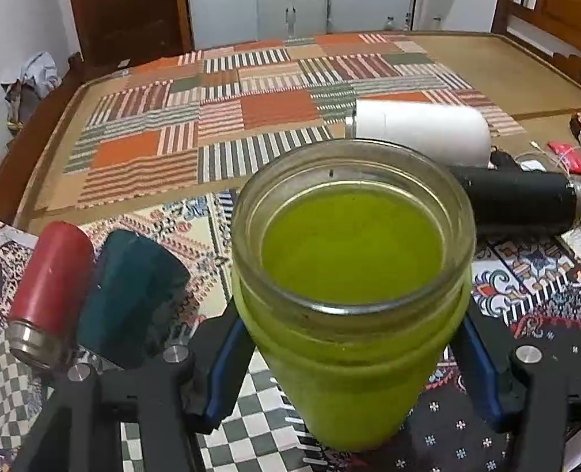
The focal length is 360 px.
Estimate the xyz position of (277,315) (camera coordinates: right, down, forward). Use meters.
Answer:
(-0.003, 0.017, 0.076)

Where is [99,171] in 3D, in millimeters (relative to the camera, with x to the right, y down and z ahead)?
(-445, -131, 721)

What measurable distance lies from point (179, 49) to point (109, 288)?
2.641 meters

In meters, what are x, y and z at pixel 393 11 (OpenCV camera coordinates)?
(0.620, -1.444, 1.877)

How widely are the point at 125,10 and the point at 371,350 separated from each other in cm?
282.5

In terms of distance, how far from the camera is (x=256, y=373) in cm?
23.3

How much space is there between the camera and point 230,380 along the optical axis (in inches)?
3.38

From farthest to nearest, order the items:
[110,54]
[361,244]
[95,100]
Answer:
[110,54], [95,100], [361,244]

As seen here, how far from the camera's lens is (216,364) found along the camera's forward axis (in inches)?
3.27

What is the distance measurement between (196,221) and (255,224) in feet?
0.888

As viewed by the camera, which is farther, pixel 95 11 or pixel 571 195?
pixel 95 11

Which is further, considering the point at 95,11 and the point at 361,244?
the point at 95,11

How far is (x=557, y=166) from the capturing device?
2.060 feet

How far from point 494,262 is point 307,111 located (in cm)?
64.7

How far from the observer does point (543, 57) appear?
3.587ft

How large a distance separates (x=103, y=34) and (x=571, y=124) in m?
2.885

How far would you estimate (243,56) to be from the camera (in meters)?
1.100

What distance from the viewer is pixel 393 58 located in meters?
1.040

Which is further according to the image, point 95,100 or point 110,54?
point 110,54

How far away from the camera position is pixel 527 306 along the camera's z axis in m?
0.238

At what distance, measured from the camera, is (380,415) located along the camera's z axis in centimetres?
11.1

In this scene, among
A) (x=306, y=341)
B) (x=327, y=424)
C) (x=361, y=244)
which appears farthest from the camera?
(x=327, y=424)

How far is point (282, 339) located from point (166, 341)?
20.8 centimetres
